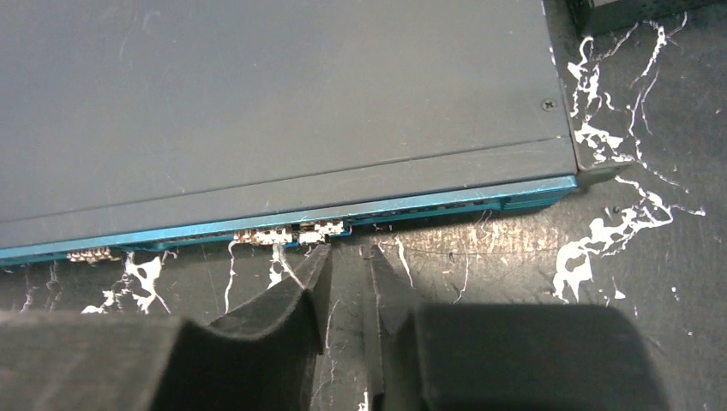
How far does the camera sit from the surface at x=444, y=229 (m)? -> approximately 0.196 m
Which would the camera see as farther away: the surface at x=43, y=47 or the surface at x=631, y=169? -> the surface at x=43, y=47
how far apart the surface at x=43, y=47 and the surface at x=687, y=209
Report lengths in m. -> approximately 0.374 m
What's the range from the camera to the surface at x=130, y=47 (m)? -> approximately 0.215 m
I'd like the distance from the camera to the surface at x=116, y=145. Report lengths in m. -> approximately 0.204 m
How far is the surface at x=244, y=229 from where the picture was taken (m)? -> approximately 0.180 m
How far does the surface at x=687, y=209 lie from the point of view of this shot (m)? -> approximately 0.171 m
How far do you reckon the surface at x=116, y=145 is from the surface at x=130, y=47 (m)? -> approximately 0.060 m
